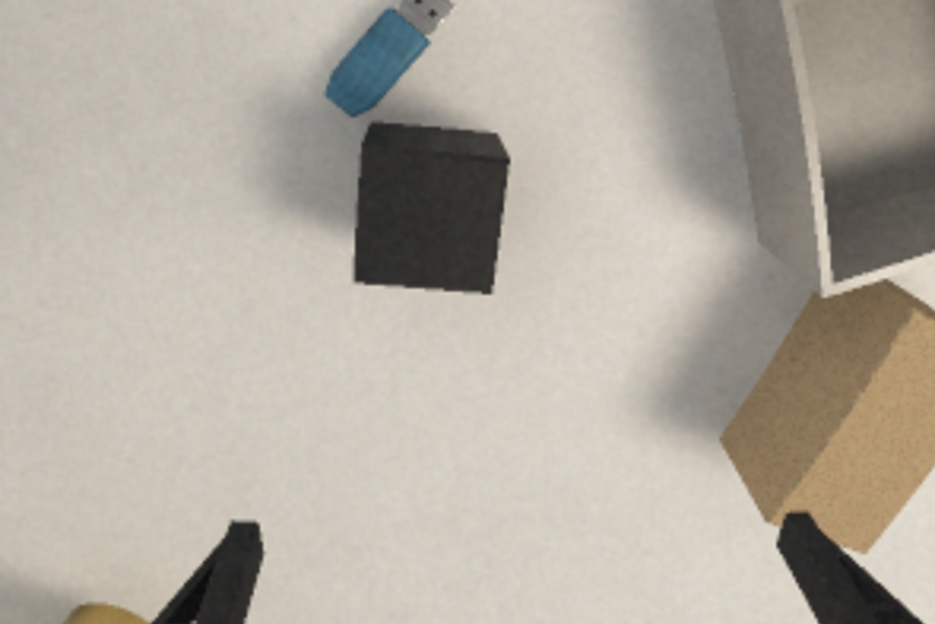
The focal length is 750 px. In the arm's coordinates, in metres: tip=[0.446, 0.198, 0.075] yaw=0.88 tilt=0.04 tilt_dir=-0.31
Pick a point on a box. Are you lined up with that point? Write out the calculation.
Box: pixel (857, 410)
Going straight down, the gripper lands at: (485, 286)
Error right in the picture ≈ 0.108 m
Error up in the picture ≈ -0.017 m
Picture right, in the arm's axes = (cos(yaw), sin(yaw)) = (cos(0.88), sin(0.88)) = (0.637, 0.771)
Picture up, in the arm's axes = (-sin(yaw), cos(yaw)) = (-0.771, 0.637)
Move = error right × picture right + error up × picture up = 0.108 × (0.637, 0.771) + (-0.017) × (-0.771, 0.637) = (0.082, 0.072) m
Goal = tip + move = (0.446, 0.198) + (0.082, 0.072) = (0.528, 0.270) m
Length of the move = √(0.082² + 0.072²) = 0.109 m
Lined up (within 0.02 m)? 0.109 ≥ 0.02, so no
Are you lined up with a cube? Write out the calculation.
Cube: pixel (429, 207)
Going straight down, the gripper lands at: (485, 286)
Error right in the picture ≈ -0.017 m
Error up in the picture ≈ 0.035 m
Picture right, in the arm's axes = (cos(yaw), sin(yaw)) = (cos(0.88), sin(0.88)) = (0.637, 0.771)
Picture up, in the arm's axes = (-sin(yaw), cos(yaw)) = (-0.771, 0.637)
Move = error right × picture right + error up × picture up = -0.017 × (0.637, 0.771) + 0.035 × (-0.771, 0.637) = (-0.038, 0.009) m
Goal = tip + move = (0.446, 0.198) + (-0.038, 0.009) = (0.408, 0.207) m
Length of the move = √((-0.038)² + 0.009²) = 0.039 m
Lined up (within 0.02 m)? 0.039 ≥ 0.02, so no
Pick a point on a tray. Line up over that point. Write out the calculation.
Tray: pixel (908, 106)
Going straight down, the gripper lands at: (485, 286)
Error right in the picture ≈ 0.136 m
Error up in the picture ≈ 0.067 m
Picture right, in the arm's axes = (cos(yaw), sin(yaw)) = (cos(0.88), sin(0.88)) = (0.637, 0.771)
Picture up, in the arm's axes = (-sin(yaw), cos(yaw)) = (-0.771, 0.637)
Move = error right × picture right + error up × picture up = 0.136 × (0.637, 0.771) + 0.067 × (-0.771, 0.637) = (0.035, 0.148) m
Goal = tip + move = (0.446, 0.198) + (0.035, 0.148) = (0.481, 0.346) m
Length of the move = √(0.035² + 0.148²) = 0.152 m
Lined up before moving (within 0.02 m)? 0.152 ≥ 0.02, so no
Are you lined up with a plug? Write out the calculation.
Plug: pixel (388, 49)
Going straight down, the gripper lands at: (485, 286)
Error right in the picture ≈ -0.029 m
Error up in the picture ≈ 0.072 m
Picture right, in the arm's axes = (cos(yaw), sin(yaw)) = (cos(0.88), sin(0.88)) = (0.637, 0.771)
Picture up, in the arm's axes = (-sin(yaw), cos(yaw)) = (-0.771, 0.637)
Move = error right × picture right + error up × picture up = -0.029 × (0.637, 0.771) + 0.072 × (-0.771, 0.637) = (-0.074, 0.024) m
Goal = tip + move = (0.446, 0.198) + (-0.074, 0.024) = (0.372, 0.222) m
Length of the move = √((-0.074)² + 0.024²) = 0.078 m
Lined up (within 0.02 m)? 0.078 ≥ 0.02, so no
